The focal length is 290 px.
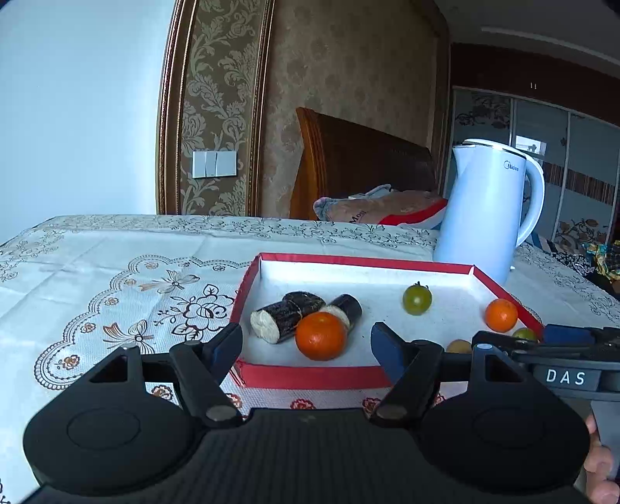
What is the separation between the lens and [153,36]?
60.2 cm

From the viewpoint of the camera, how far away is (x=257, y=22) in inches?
32.34

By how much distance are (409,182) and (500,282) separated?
179.5cm

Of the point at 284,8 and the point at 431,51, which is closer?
the point at 284,8

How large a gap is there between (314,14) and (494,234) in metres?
1.34

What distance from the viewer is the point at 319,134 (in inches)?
48.30

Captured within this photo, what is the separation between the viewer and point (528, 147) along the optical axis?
2532mm

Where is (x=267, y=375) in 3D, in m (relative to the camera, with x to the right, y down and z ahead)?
(-0.028, 0.081, 0.188)

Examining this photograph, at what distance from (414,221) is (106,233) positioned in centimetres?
125.0

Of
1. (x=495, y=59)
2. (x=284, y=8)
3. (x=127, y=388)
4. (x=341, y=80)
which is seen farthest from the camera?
(x=495, y=59)

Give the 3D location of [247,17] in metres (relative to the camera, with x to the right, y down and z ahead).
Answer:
(-0.220, -0.890, 0.783)

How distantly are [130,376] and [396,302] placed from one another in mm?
312

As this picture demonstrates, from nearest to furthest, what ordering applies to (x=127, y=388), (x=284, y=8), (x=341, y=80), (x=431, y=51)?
(x=127, y=388)
(x=284, y=8)
(x=341, y=80)
(x=431, y=51)

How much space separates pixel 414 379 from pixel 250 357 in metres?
0.18

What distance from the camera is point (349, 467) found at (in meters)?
0.04

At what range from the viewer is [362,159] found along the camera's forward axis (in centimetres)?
150.9

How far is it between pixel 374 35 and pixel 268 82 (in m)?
1.02

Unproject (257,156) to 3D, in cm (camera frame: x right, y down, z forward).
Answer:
(-19.0, -39.1, 105.9)

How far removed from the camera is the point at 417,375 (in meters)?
0.08

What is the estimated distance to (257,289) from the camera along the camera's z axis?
0.33 m

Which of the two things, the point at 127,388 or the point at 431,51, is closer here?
the point at 127,388

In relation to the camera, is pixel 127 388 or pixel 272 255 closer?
pixel 127 388

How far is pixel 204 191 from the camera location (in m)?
0.94
